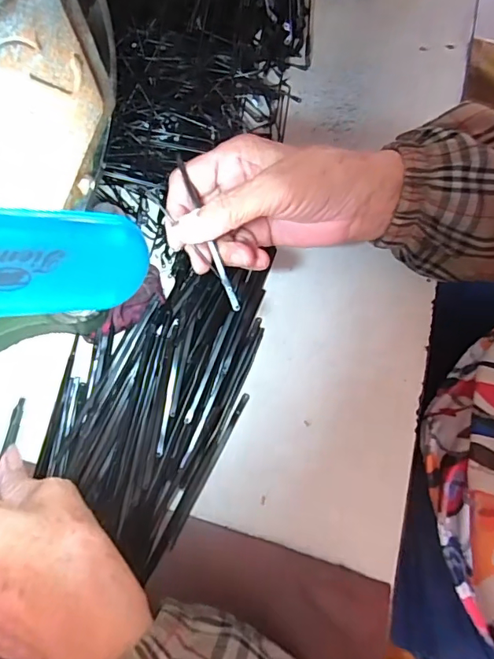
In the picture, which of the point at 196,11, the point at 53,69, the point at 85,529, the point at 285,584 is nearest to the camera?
the point at 53,69

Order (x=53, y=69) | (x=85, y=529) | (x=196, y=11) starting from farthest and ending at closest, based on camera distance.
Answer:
1. (x=196, y=11)
2. (x=85, y=529)
3. (x=53, y=69)

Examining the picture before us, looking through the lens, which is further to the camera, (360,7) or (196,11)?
(360,7)

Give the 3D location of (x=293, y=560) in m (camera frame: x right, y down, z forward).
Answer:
(0.027, 0.133, 0.304)

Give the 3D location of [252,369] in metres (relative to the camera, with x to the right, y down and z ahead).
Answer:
(0.004, 0.025, 0.325)

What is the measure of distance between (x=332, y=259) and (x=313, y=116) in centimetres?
12.7

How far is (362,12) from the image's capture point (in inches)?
15.70

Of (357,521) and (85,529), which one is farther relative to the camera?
(357,521)

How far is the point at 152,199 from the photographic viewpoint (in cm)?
35.1

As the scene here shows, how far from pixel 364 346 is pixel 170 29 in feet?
0.952

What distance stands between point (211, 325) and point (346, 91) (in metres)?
0.229

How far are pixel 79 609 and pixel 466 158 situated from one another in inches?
12.09

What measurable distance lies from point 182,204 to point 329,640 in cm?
26.1

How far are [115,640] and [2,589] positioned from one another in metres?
0.055

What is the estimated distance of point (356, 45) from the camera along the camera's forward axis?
0.387 m

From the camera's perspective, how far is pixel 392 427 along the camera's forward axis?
1.040ft

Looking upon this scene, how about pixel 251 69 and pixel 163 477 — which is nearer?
pixel 163 477

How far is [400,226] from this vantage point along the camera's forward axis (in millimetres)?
295

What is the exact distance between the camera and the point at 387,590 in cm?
29.9

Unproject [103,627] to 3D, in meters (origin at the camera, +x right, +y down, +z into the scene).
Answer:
(-0.064, 0.129, 0.229)

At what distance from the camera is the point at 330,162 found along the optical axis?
263 millimetres

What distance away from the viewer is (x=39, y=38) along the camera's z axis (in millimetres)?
134

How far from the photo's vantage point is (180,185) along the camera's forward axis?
0.277m
